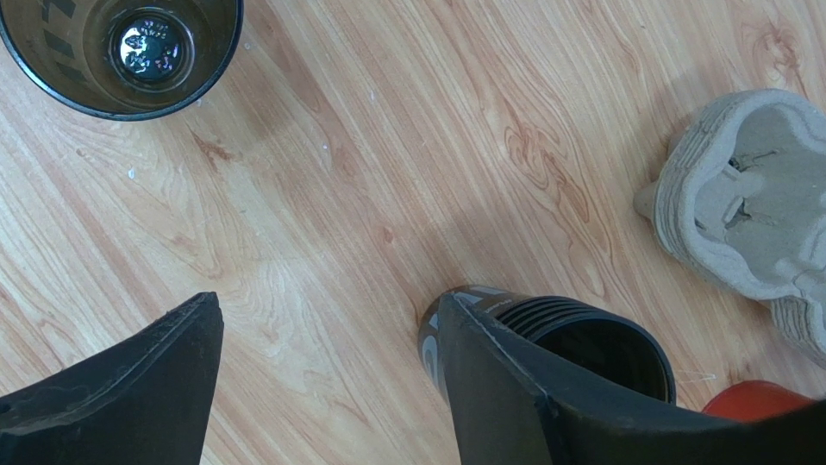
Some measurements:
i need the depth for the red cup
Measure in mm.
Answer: 376 millimeters.
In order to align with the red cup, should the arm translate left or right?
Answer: Right.
